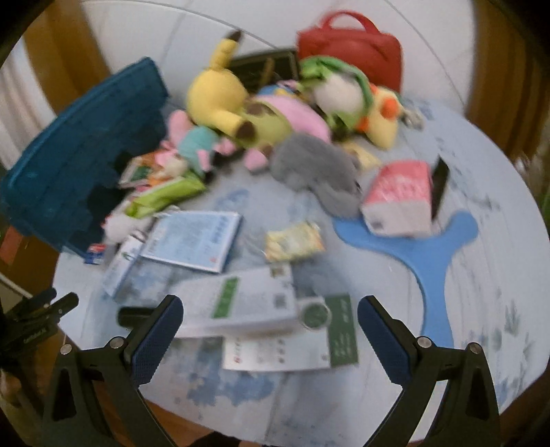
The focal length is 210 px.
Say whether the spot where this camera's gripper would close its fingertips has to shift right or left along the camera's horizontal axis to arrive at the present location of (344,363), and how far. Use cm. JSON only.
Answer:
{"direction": "right", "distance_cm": 6.9}

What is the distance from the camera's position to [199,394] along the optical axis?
0.652 feet

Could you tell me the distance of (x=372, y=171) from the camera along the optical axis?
1.109ft

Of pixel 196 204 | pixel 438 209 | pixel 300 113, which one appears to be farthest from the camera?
pixel 196 204

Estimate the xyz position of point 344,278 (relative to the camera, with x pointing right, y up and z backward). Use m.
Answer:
(0.092, -0.055, -0.249)

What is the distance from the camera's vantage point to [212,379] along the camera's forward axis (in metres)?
0.209

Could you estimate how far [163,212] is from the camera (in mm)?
349

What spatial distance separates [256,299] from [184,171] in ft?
0.918

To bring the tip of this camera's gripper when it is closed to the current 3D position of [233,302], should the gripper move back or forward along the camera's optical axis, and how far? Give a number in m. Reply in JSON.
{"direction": "forward", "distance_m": 0.079}

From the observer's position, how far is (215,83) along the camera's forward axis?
309 millimetres

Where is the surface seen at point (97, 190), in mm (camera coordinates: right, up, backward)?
(-377, 96, -341)

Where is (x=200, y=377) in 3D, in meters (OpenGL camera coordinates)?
(-0.087, -0.179, -0.211)

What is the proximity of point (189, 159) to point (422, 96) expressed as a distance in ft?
2.737

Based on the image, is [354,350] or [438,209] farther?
[438,209]

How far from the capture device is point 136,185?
394 millimetres

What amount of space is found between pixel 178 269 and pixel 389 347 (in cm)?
30.8

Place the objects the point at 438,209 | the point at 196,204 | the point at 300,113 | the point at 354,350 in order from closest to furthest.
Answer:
the point at 354,350 < the point at 438,209 < the point at 300,113 < the point at 196,204

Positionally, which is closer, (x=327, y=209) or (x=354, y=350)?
(x=354, y=350)

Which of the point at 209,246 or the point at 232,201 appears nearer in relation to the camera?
the point at 209,246

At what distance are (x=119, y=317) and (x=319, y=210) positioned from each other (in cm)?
35.8

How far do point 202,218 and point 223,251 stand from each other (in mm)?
80

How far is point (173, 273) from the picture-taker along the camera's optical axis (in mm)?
305

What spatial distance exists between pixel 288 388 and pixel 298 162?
0.956 feet

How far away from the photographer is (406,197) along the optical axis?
7.73 inches

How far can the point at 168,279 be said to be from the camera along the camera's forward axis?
301 millimetres

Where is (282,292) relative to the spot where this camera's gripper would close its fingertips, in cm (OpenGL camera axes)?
(1.1, -2.1, -7.4)

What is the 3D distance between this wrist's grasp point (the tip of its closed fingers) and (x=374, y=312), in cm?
6.4
